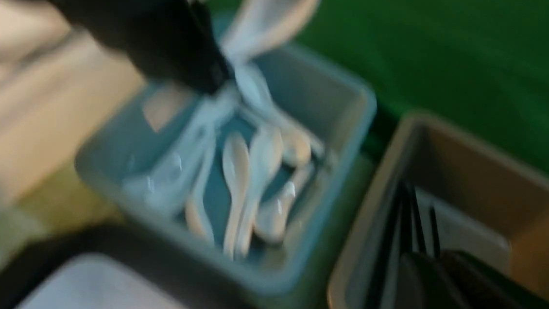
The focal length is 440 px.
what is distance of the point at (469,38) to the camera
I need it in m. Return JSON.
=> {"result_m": 0.475}
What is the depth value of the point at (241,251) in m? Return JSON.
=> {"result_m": 0.464}
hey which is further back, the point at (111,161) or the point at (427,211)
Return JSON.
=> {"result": "point at (427,211)"}
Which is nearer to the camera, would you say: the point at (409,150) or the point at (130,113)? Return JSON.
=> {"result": "point at (130,113)"}
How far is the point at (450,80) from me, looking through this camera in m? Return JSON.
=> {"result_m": 0.520}
